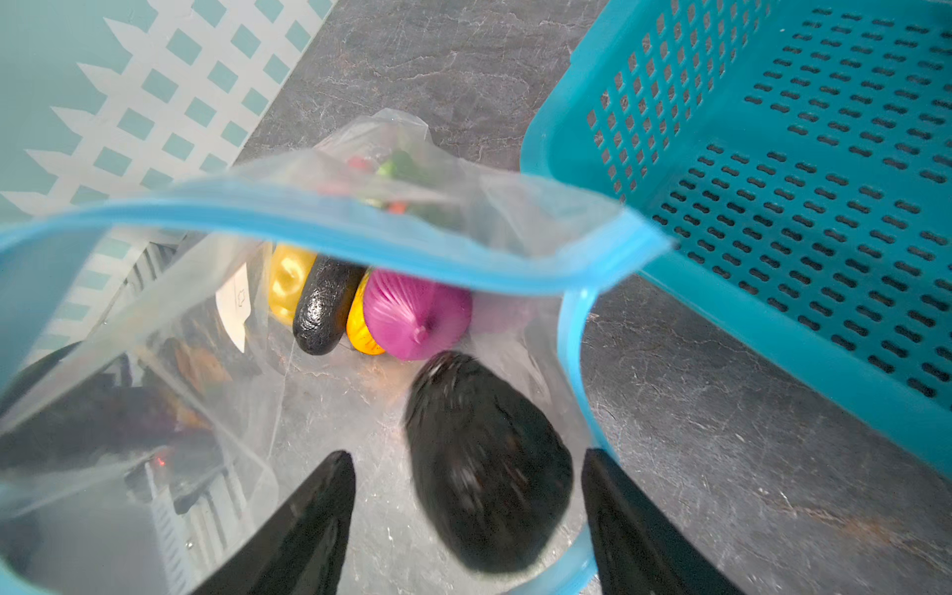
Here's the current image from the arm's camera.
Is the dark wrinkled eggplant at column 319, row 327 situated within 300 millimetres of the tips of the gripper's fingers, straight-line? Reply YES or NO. YES.
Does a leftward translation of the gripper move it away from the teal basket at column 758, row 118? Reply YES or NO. YES.
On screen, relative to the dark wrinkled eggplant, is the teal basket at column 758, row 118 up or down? up
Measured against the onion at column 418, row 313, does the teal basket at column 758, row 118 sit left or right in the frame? right
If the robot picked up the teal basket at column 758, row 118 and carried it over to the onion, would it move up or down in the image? down
